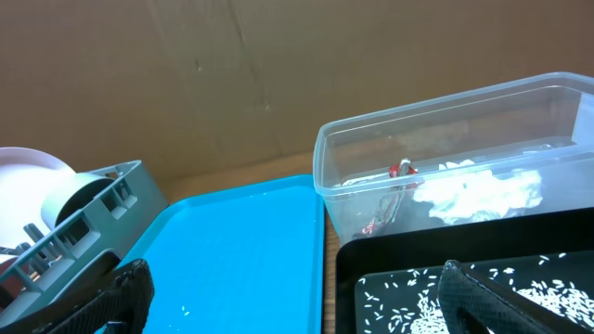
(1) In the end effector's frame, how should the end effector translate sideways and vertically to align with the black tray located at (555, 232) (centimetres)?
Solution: right 22.8 cm, then down 9.1 cm
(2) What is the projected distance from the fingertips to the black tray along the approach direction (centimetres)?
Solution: 14.4 cm
